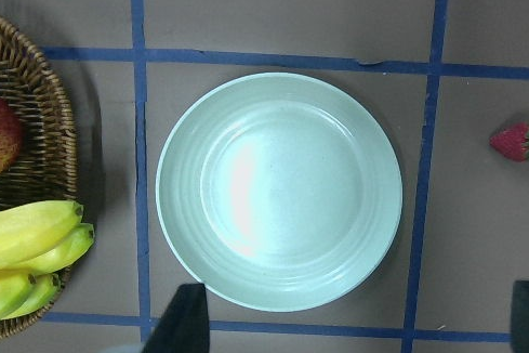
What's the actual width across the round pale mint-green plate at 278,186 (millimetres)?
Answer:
My estimate is 198 millimetres.
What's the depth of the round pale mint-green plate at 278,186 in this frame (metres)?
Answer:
It's 0.423 metres away.
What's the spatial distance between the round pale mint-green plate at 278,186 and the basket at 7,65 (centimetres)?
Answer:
Roughly 23.5 centimetres in a straight line.
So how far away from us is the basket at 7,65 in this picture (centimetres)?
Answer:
The camera is 40.0 centimetres from the basket at 7,65.
